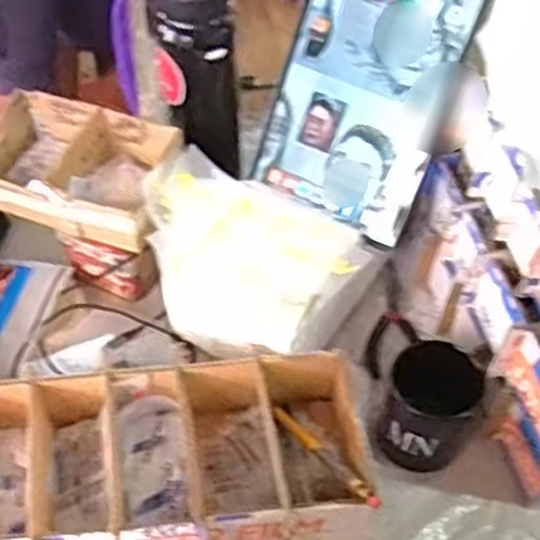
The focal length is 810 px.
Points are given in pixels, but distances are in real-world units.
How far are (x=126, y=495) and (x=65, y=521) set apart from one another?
55 mm

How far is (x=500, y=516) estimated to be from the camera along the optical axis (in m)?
0.70

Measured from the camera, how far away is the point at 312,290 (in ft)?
2.37

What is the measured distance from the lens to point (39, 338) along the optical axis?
791mm

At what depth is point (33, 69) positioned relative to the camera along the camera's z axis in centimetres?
144.3

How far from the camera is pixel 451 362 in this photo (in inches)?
26.65

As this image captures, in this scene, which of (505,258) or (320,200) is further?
(320,200)

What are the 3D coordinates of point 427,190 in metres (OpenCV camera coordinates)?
(0.151, -0.074, 0.805)

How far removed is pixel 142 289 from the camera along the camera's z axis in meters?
0.85

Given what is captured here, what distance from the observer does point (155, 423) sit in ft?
2.42

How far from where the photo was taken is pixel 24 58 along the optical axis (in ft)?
4.62

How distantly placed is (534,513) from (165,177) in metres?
0.45

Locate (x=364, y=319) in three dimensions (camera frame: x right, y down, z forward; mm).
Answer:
(97, 52, 834)

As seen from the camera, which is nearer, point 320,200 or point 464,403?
point 464,403

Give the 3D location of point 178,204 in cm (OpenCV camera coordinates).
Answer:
(-8.5, -5.9, 76.6)

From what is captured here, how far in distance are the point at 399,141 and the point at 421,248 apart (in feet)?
0.46

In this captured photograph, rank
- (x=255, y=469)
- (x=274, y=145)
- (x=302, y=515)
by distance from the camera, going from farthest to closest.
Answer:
(x=274, y=145) > (x=255, y=469) > (x=302, y=515)

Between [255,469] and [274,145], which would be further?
[274,145]

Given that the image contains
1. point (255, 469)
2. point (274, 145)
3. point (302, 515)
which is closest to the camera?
point (302, 515)

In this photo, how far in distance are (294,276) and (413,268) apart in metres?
0.19

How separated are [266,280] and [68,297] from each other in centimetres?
21.9

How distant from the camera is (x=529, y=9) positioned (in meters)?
0.69

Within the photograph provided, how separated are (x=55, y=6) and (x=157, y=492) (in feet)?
3.20
